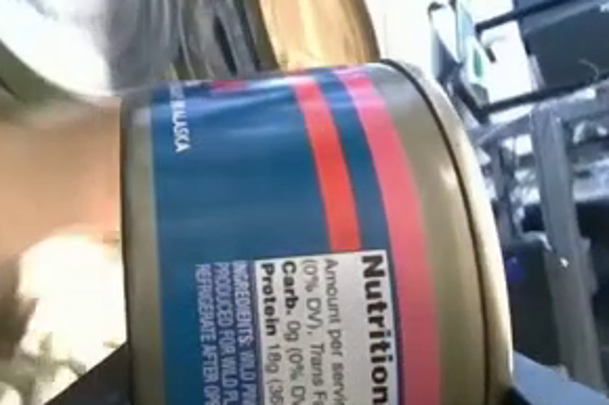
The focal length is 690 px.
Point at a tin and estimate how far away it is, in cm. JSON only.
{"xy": [299, 301], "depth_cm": 7.9}
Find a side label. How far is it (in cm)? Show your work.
Pixel: (288, 240)
Edges: (162, 331), (395, 319)
Size in pixels = sqrt((395 - 162)^2 + (331 - 319)^2) = 233 px
Real size ≈ 2.7 cm
Depth = focal length * real size / size in pixels = 690 * 2.7 / 233 = 8.0 cm
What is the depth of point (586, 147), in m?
2.91
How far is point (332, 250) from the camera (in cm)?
8.0
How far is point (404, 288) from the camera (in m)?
0.08
